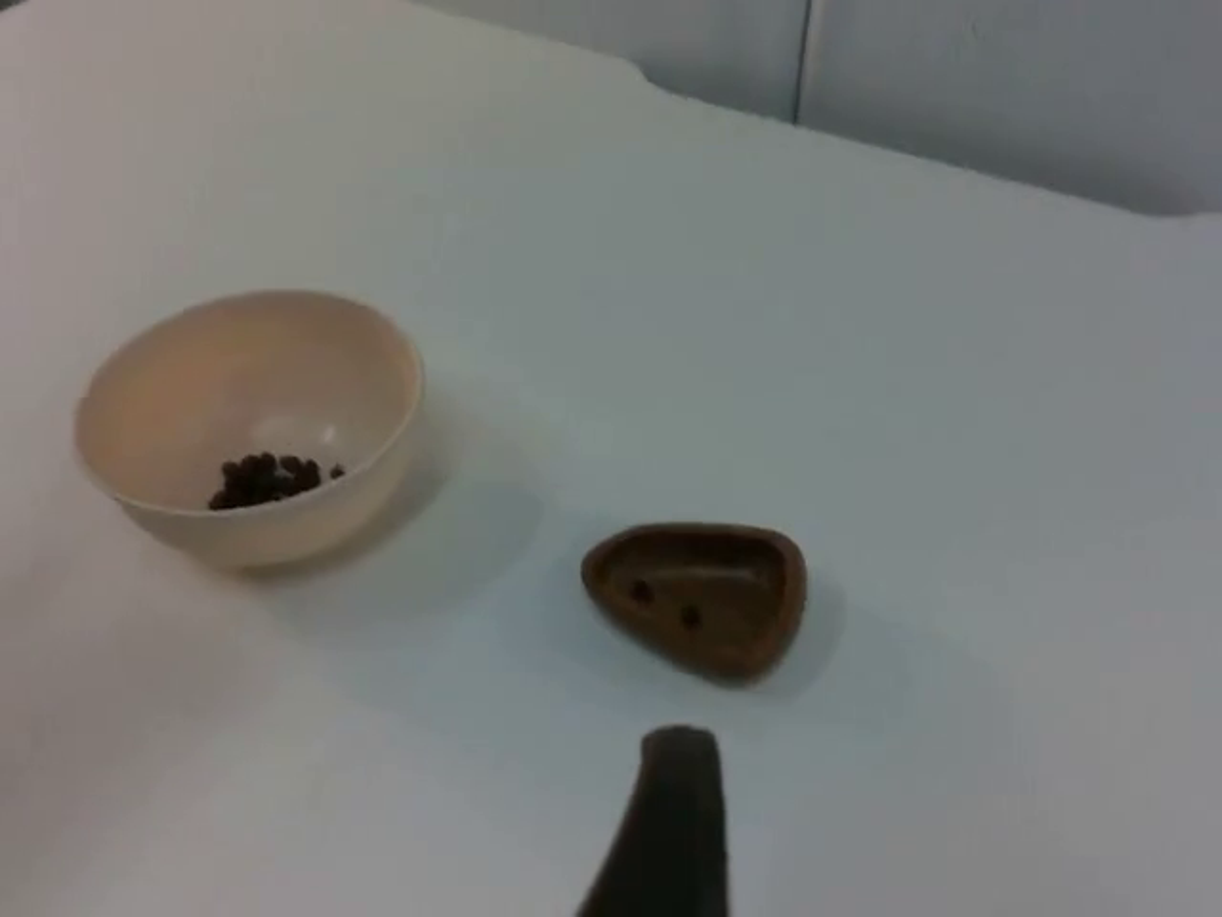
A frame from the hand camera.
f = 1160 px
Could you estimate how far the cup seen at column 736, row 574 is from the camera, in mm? Approx. 497 mm
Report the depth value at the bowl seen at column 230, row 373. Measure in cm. Approx. 55.6 cm
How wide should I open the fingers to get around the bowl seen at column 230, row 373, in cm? Approx. 14.0 cm
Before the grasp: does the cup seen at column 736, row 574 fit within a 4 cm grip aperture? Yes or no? No
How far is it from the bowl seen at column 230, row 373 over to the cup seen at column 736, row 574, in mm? Approx. 259 mm
